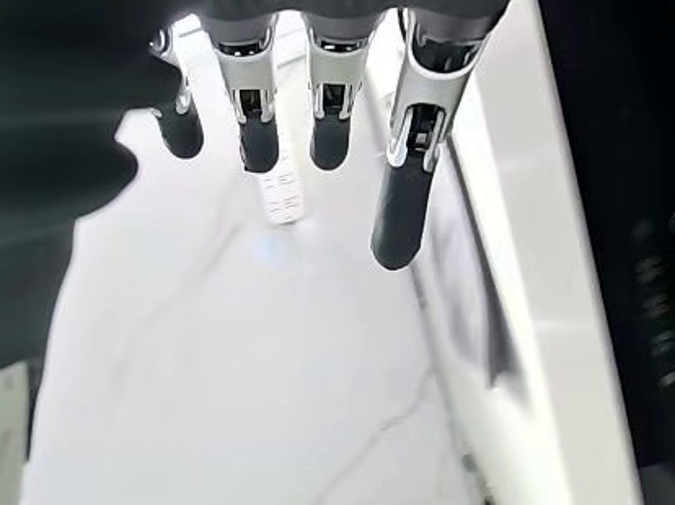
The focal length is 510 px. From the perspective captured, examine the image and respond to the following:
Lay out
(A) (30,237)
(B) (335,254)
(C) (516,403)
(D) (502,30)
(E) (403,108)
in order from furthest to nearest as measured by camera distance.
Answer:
(B) (335,254)
(C) (516,403)
(D) (502,30)
(E) (403,108)
(A) (30,237)

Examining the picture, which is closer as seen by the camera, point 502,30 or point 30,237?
point 30,237

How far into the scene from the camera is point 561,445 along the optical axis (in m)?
0.36

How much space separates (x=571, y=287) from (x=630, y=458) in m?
0.13

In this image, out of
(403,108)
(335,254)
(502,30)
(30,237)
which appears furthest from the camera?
(335,254)

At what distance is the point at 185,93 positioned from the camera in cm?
14.6

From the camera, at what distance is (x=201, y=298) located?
2.904ft

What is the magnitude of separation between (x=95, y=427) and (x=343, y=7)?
1.04m

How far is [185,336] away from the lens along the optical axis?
2.952 ft

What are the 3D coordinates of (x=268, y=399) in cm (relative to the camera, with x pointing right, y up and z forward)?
(-12.7, -26.7, 92.6)

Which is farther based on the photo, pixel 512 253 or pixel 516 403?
pixel 516 403

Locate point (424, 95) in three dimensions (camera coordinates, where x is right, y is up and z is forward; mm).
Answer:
(20, 37, 123)

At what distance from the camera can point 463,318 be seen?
0.48 m

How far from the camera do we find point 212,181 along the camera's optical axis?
2.761 ft

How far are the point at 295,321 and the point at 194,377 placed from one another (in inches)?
8.49

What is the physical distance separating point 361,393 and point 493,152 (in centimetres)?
67.9

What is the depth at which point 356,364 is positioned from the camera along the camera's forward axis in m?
0.91

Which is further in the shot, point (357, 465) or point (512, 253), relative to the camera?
point (357, 465)

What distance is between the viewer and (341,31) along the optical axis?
123 millimetres

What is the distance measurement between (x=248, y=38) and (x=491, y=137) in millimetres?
217

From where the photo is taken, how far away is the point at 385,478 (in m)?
0.96

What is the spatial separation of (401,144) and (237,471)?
0.95 meters

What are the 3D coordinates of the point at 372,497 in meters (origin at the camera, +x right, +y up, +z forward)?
(0.060, -0.447, 0.966)
